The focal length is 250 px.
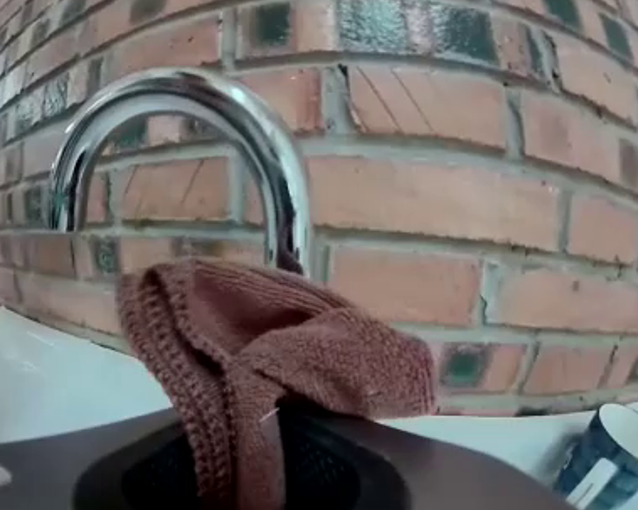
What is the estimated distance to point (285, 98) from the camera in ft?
0.532

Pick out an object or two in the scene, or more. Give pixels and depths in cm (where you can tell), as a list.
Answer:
- brown cloth [298, 340]
- curved chrome faucet [209, 90]: 8.4 cm

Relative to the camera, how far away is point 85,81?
15.7cm

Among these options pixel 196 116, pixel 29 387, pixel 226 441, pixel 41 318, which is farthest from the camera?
pixel 41 318

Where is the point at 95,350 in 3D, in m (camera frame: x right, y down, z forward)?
(-0.246, 0.107, 0.202)

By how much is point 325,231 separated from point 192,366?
0.129m

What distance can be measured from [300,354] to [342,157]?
0.433 ft

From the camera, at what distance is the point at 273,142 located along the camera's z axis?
0.303 ft

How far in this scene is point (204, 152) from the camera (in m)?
0.170

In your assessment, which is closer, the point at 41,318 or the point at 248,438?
the point at 248,438

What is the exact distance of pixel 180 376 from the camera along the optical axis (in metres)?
0.065

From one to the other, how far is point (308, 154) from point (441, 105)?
9.6 centimetres

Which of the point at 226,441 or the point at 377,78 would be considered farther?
the point at 377,78

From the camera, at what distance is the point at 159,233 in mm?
183

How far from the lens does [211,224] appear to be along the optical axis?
18.0 centimetres

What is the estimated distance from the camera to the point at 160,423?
62 mm

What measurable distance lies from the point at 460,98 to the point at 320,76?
95mm

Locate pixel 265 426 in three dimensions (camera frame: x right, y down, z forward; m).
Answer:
(-0.015, 0.057, 0.072)
